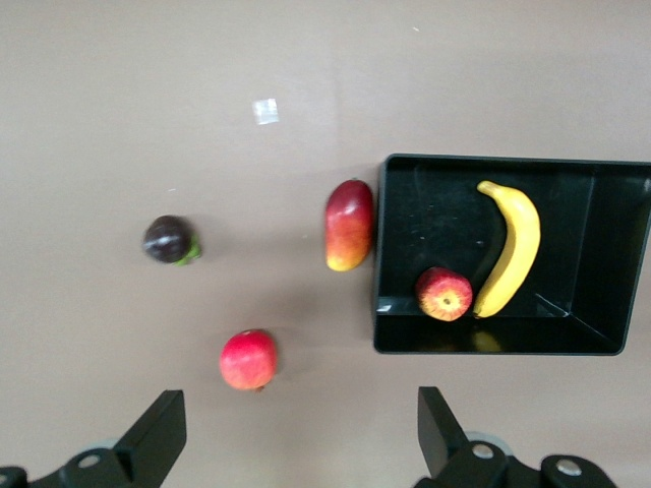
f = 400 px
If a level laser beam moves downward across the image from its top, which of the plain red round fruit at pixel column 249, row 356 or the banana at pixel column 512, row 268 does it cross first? The banana.
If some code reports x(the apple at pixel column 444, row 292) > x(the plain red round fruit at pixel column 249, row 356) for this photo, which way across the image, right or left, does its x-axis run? Right.
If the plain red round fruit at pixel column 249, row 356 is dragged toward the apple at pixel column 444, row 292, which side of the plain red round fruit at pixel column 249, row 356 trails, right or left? Left.
